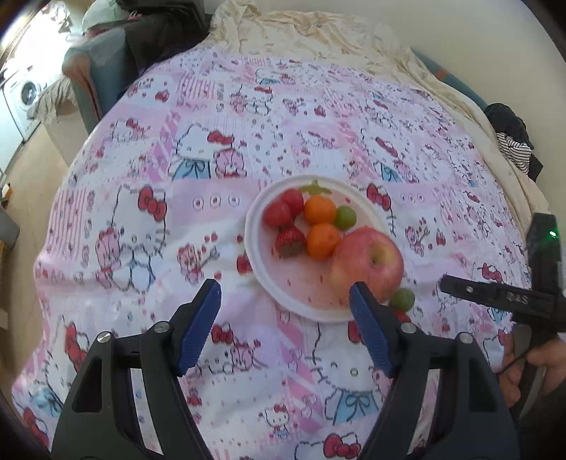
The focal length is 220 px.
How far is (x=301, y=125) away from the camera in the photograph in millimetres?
378

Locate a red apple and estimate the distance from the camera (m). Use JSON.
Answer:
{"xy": [368, 264], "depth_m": 0.190}

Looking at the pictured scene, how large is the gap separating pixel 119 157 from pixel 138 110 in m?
0.107

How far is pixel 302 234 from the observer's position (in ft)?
0.818

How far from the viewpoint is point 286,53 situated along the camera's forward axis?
0.659 metres

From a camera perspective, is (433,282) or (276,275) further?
(433,282)

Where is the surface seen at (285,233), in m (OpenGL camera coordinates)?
(0.001, -0.007, -0.244)

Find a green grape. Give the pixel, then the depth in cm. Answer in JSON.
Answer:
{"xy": [345, 216], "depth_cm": 28.1}

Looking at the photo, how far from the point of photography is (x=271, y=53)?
2.168 ft

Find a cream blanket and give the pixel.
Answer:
(300,32)

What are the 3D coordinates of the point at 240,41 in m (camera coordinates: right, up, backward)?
(-0.204, 0.868, -0.731)

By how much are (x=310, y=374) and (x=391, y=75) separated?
3.810 ft

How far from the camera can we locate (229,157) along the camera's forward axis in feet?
0.939

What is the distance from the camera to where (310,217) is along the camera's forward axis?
10.60 inches

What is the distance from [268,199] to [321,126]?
222 millimetres

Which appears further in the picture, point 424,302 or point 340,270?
point 424,302

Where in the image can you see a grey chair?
[96, 74]

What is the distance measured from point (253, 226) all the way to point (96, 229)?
201 mm

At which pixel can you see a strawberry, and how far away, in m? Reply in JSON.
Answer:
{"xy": [290, 241], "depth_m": 0.239}

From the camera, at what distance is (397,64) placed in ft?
2.861

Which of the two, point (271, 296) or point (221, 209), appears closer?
point (271, 296)

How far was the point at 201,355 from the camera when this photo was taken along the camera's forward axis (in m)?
0.165

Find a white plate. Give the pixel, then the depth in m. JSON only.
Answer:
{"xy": [258, 262], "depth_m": 0.228}
